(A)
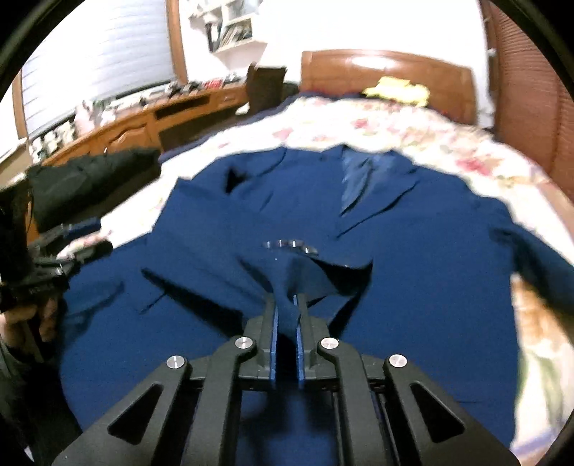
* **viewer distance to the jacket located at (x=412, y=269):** 0.177 m
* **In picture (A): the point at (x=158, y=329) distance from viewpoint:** 0.151 m
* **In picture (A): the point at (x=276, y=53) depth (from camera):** 1.459 m
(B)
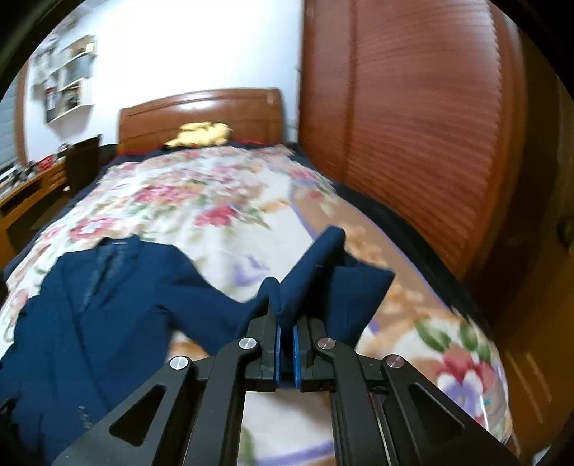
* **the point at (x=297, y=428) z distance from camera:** 0.167 m
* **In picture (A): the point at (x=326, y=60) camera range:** 1.335 m
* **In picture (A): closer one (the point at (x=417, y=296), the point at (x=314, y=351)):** the point at (x=314, y=351)
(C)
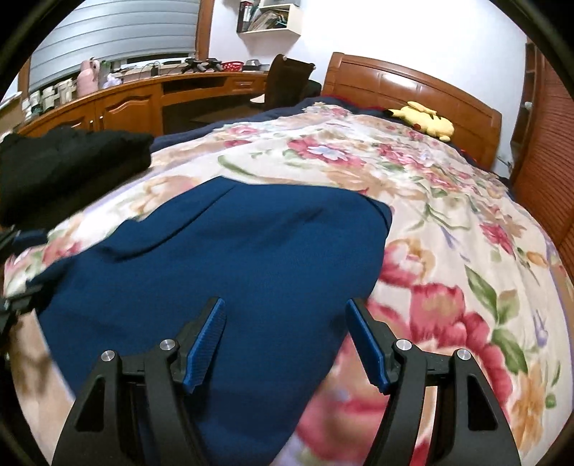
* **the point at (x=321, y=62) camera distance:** 1.316 m
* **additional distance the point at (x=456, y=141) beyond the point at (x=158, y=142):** 0.581 m
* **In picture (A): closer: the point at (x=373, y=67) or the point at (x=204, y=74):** the point at (x=373, y=67)
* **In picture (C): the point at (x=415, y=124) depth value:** 1.123 m
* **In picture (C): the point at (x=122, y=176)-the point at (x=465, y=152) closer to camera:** the point at (x=122, y=176)
